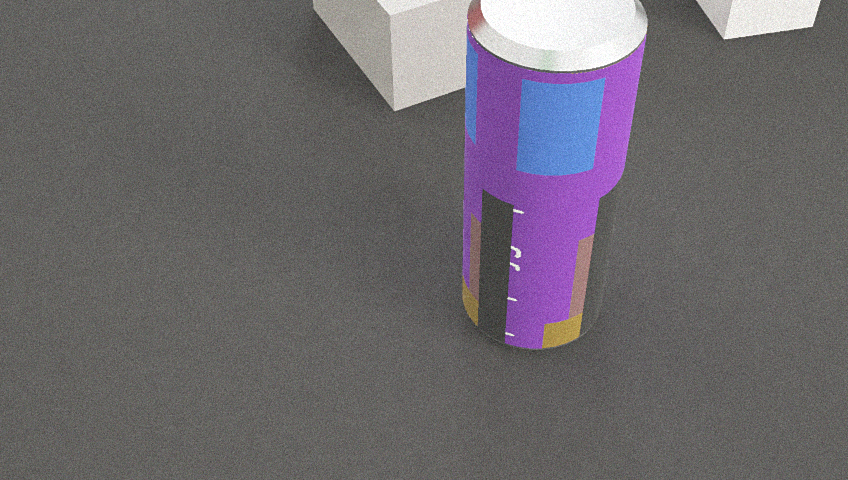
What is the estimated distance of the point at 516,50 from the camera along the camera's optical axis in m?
0.292

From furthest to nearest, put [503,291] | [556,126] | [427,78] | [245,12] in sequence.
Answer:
[245,12] > [427,78] > [503,291] > [556,126]

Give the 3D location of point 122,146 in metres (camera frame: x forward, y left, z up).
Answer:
(0.468, 0.136, 0.042)

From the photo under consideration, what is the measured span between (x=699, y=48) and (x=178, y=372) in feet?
0.977

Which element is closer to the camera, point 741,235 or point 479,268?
point 479,268

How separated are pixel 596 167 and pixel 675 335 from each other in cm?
9.9

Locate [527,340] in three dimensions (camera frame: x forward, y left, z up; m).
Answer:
(0.376, -0.037, -0.036)

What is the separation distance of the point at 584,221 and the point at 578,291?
1.39 inches

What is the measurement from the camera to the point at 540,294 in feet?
1.173

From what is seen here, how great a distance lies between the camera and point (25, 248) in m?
0.425

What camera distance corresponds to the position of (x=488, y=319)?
0.378m

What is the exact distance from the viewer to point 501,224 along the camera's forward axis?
1.113 ft

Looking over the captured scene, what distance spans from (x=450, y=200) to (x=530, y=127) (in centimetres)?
13.8

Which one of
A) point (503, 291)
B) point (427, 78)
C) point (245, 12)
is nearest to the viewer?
point (503, 291)

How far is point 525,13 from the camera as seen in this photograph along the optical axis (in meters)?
0.302

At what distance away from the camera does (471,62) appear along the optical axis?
310mm

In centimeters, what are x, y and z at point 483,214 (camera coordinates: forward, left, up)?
(34.3, -2.0, 0.8)

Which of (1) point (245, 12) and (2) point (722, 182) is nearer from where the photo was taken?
(2) point (722, 182)

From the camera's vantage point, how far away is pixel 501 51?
294mm

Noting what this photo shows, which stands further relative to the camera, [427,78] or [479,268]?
[427,78]

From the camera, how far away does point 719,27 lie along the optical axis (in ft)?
1.702

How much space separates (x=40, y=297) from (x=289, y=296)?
9.8 centimetres

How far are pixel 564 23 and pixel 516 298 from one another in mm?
104
